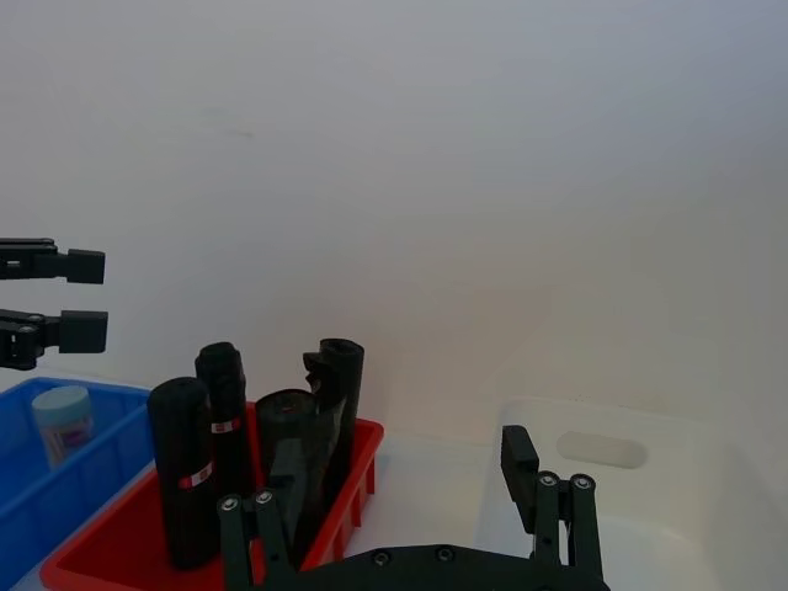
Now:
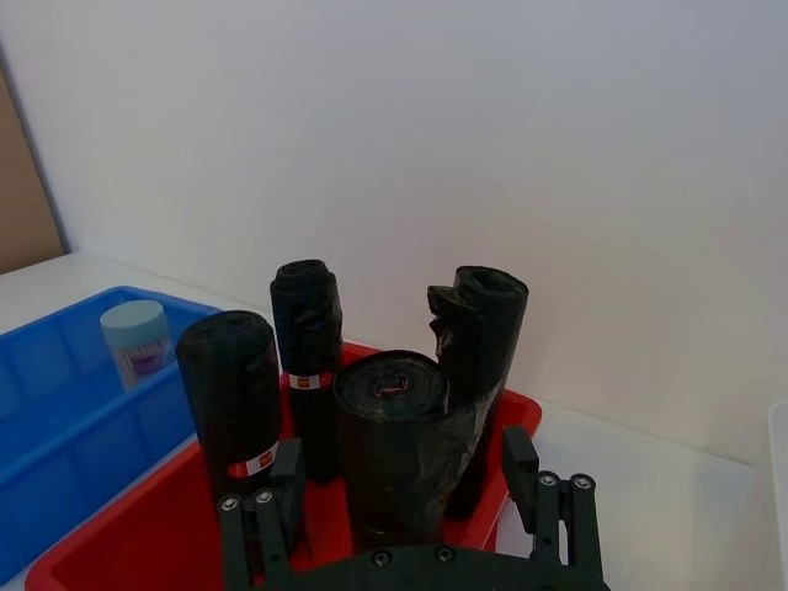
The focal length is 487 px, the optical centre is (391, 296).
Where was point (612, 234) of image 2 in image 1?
[419, 311]
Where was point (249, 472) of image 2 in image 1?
[193, 483]
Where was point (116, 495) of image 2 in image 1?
[60, 543]
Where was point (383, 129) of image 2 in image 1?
[263, 246]
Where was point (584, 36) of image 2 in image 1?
[388, 196]
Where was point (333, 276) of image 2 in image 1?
[237, 352]
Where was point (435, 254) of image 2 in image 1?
[306, 332]
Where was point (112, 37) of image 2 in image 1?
[22, 168]
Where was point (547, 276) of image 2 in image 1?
[383, 341]
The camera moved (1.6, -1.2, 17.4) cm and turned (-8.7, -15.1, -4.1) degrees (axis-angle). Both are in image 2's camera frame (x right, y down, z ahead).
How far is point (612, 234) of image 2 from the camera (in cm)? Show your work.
Match in image 1: (419, 311)
Lens distortion: small
With the camera's turn undone = (419, 311) rotated by (8.7, 15.1, 4.1) degrees = (555, 242)
Shift in x = 555 - 612 = -57 px
Pixels from centre = 555 - 391 = 164 px
Depth = (focal length * move right - pixels from centre * move ahead) / shift = (487 * 1.6 - 164 * 17.4) / (-57) = (779.2 - 2853.6) / (-57) = -2074.4 / (-57) = 36.4 cm
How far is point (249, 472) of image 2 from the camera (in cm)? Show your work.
Match in image 1: (193, 483)
Lens distortion: small
With the camera's turn undone = (193, 483) rotated by (8.7, 15.1, 4.1) degrees = (327, 384)
Shift in y = 384 - 472 = -88 px
Pixels from centre = 384 - 296 = 88 px
Depth = (focal length * move down - pixels from centre * move ahead) / shift = (487 * (-1.2) - 88 * 17.4) / (-88) = (-584.4 - 1531.2) / (-88) = -2115.6 / (-88) = 24.0 cm
